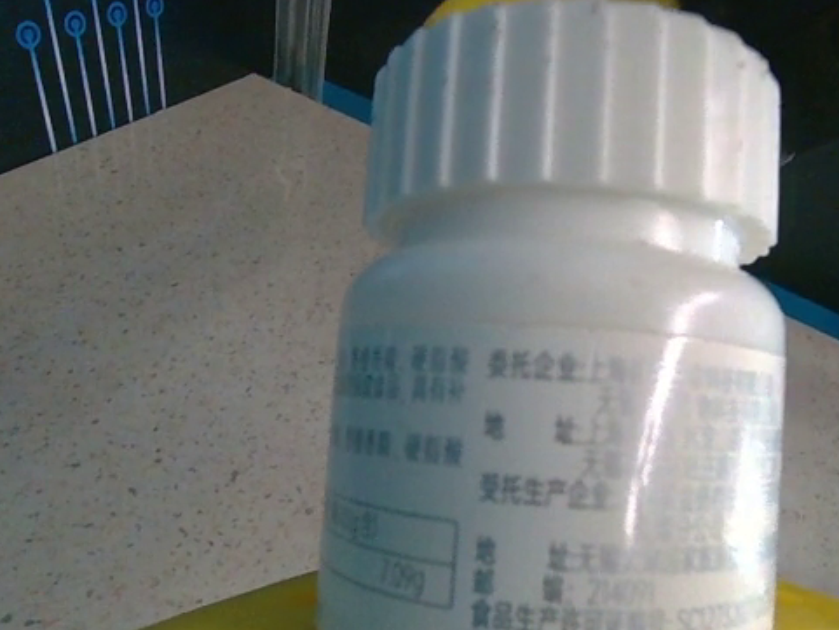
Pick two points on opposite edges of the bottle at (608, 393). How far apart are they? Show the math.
Real size ≈ 4.1 cm
Edges: (336, 375), (783, 405)
Size in pixels = sqrt((783 - 336)^2 + (405 - 375)^2) = 448 px
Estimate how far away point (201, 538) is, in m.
0.327
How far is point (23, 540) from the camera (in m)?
0.304
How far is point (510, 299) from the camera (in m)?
0.052
